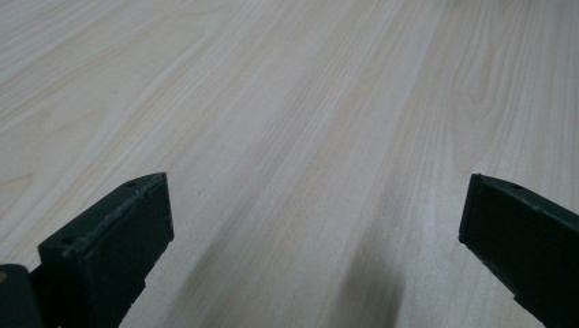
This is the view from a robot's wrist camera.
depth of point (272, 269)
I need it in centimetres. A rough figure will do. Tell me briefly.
Seen from the camera, point (272, 269) lies at a depth of 11cm.
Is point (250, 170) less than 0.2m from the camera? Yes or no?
Yes.
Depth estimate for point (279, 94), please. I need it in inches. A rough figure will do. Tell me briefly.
In this image, the depth of point (279, 94) is roughly 6in.
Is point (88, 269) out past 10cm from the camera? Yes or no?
No.
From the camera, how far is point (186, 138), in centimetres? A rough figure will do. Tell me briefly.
From where the picture was taken, point (186, 138) is about 14cm away.
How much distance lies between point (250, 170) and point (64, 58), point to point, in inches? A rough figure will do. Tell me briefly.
The Euclidean distance from point (250, 170) to point (64, 58) measures 5in.
